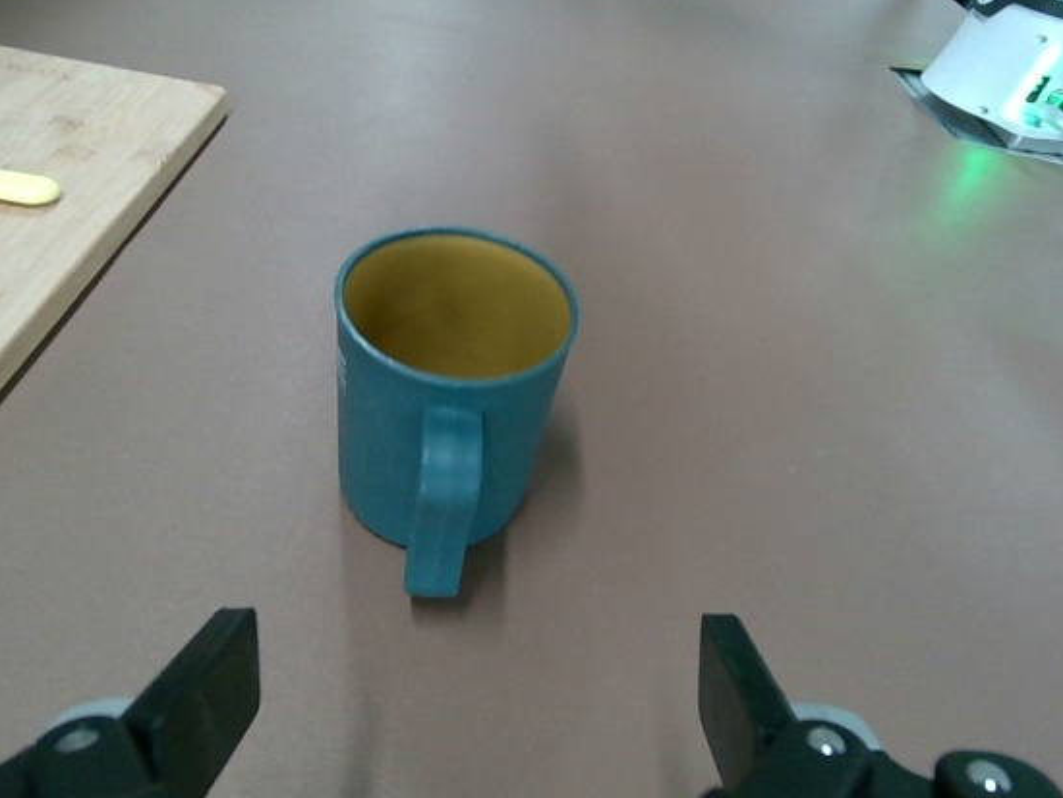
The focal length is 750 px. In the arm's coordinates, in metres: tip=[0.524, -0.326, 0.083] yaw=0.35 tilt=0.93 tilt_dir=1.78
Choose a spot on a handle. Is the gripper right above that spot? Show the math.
Handle: pixel (453, 441)
Where the gripper would land: (447, 766)
Offset right in the image ≈ -0.010 m
Offset up in the image ≈ 0.061 m
Image right, in the arm's axes = (cos(yaw), sin(yaw)) = (cos(0.35), sin(0.35)) = (0.939, 0.343)
Image up, in the arm's axes = (-sin(yaw), cos(yaw)) = (-0.343, 0.939)
Move = offset right * image right + offset up * image up = -0.010 * (0.939, 0.343) + 0.061 * (-0.343, 0.939) = (-0.030, 0.054) m
Goal = tip + move = (0.524, -0.326) + (-0.030, 0.054) = (0.494, -0.272) m
Distance to move = sqrt((-0.030)^2 + 0.054^2) = 0.062 m
Lined up (within 0.02 m)? 0.062 >= 0.02, so no
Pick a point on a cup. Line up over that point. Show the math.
Cup: pixel (457, 319)
Where the gripper would land: (447, 766)
Offset right in the image ≈ -0.011 m
Offset up in the image ≈ 0.136 m
Image right, in the arm's axes = (cos(yaw), sin(yaw)) = (cos(0.35), sin(0.35)) = (0.939, 0.343)
Image up, in the arm's axes = (-sin(yaw), cos(yaw)) = (-0.343, 0.939)
Move = offset right * image right + offset up * image up = -0.011 * (0.939, 0.343) + 0.136 * (-0.343, 0.939) = (-0.057, 0.124) m
Goal = tip + move = (0.524, -0.326) + (-0.057, 0.124) = (0.467, -0.202) m
Distance to move = sqrt((-0.057)^2 + 0.124^2) = 0.136 m
Lined up before moving (within 0.02 m)? 0.136 >= 0.02, so no
